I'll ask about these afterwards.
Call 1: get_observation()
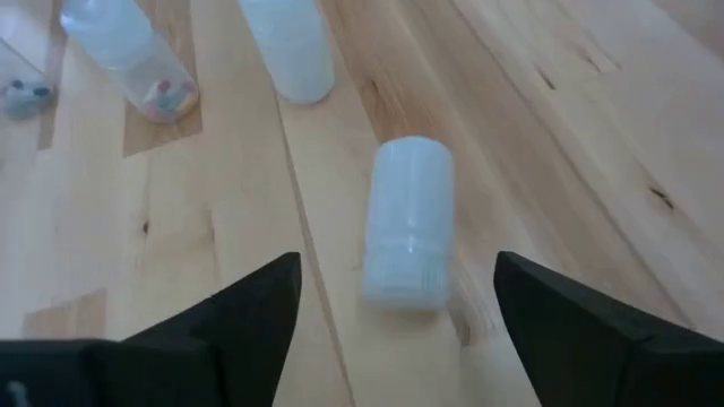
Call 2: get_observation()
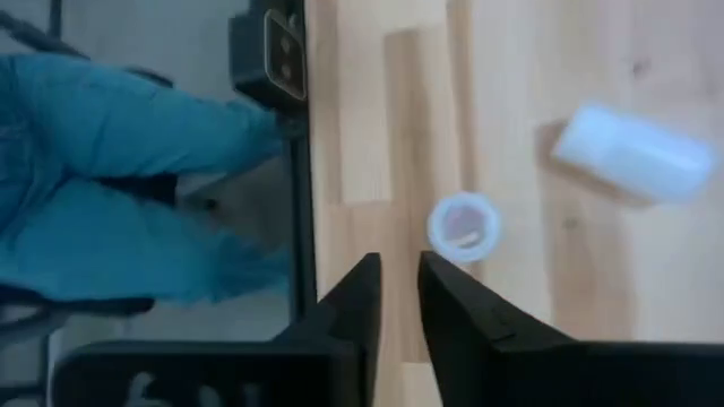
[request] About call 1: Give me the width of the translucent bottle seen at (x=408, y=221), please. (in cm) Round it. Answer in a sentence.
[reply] It's about 3 cm across.
